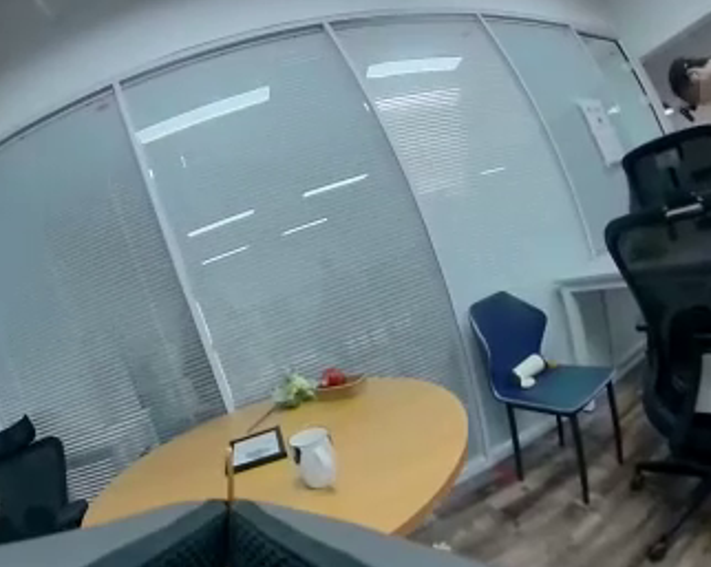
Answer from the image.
**At which pixel can you see the cup, and how far away, in feet?**
314,462, 1.7 ft

**How far is the surface at 314,43 located from the surface at 323,212? (in feet)**
3.0 ft

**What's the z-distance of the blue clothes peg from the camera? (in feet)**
This image doesn't seem to have a blue clothes peg in it.

